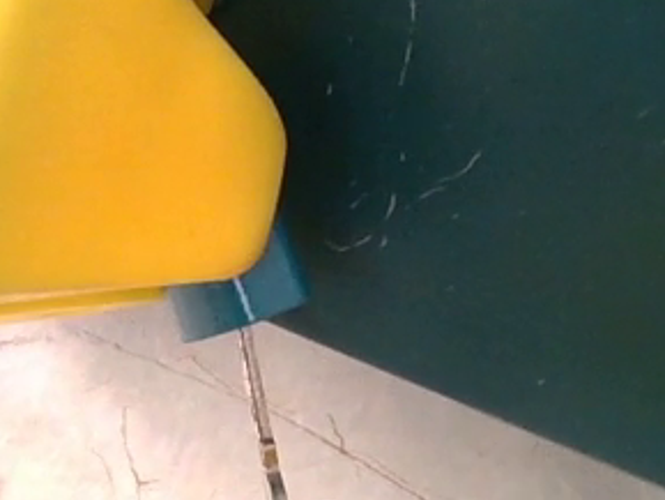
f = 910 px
- depth reading for the point at x=627, y=284 (centimetres): 8
- proximity winner the point at x=21, y=330 vs the point at x=360, y=146: point at x=360, y=146
- camera range to the point at x=413, y=21 (centimetres): 8
- the point at x=422, y=61 z distance from camera (centimetres): 8
- the point at x=571, y=238 camera depth (centimetres): 8
- estimated depth of the point at x=297, y=406 (centimetres): 18
